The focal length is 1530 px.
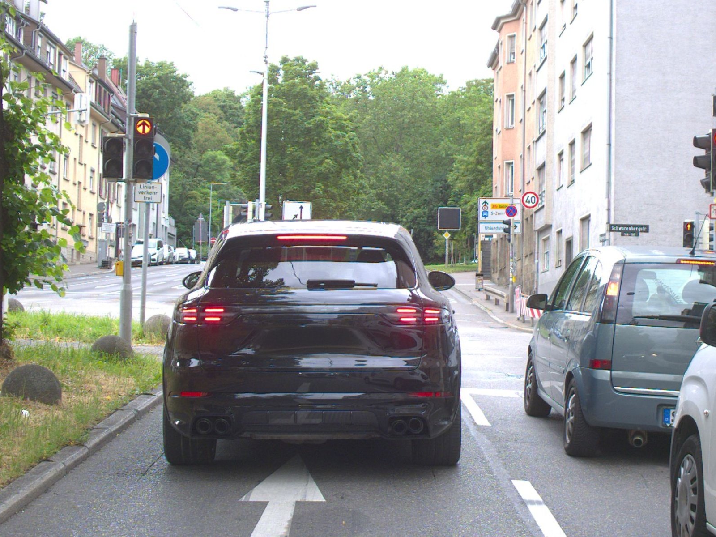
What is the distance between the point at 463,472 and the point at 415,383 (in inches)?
45.1

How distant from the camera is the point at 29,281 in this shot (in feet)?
48.8

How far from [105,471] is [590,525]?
3.41 metres

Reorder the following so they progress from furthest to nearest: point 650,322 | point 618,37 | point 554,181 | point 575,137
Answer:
point 554,181 → point 575,137 → point 618,37 → point 650,322

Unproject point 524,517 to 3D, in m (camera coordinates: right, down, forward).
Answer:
(0.95, 1.41, 8.74)

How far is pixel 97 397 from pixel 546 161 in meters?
49.4

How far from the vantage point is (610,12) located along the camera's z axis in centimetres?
4445

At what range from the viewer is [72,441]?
1070 cm

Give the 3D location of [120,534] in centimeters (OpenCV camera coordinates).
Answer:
(-126, 141, 816)

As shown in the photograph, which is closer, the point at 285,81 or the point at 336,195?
the point at 285,81

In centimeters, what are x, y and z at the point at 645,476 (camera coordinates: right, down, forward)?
(202, 145, 1076)

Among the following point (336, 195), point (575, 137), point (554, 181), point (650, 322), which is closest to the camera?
point (650, 322)

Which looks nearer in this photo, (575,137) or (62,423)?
(62,423)

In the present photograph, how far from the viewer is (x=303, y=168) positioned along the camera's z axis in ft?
218

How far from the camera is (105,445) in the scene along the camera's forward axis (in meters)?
11.0

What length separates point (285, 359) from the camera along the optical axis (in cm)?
953

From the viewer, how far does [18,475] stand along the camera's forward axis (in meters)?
9.36

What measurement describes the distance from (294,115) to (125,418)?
53.6 m

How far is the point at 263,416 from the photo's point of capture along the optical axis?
947 centimetres

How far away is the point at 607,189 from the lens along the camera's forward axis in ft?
146

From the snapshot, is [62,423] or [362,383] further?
[62,423]

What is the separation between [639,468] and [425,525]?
9.40ft

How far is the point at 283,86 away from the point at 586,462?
5681 centimetres
